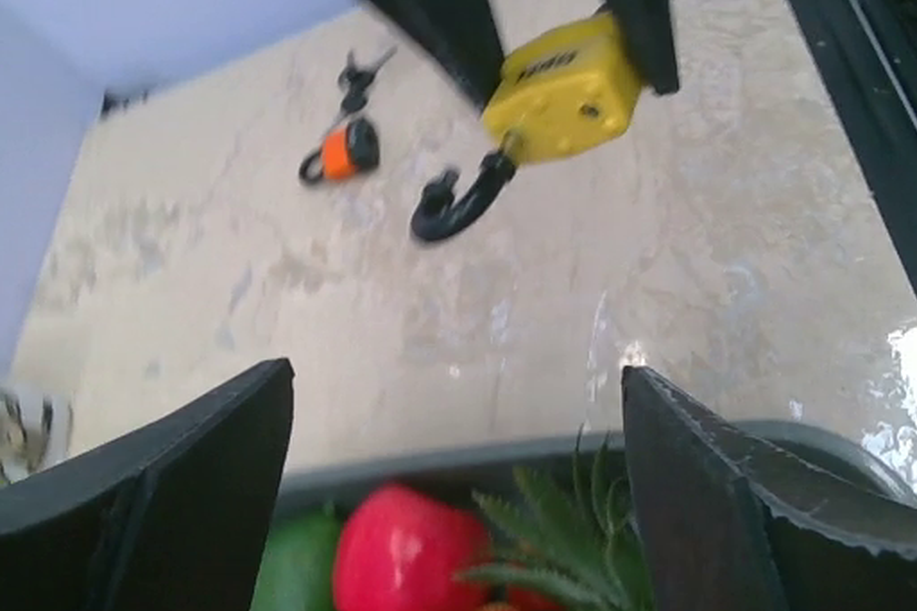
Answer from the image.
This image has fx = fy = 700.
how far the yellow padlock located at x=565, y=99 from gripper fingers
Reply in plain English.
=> It measures 9.5 centimeters.
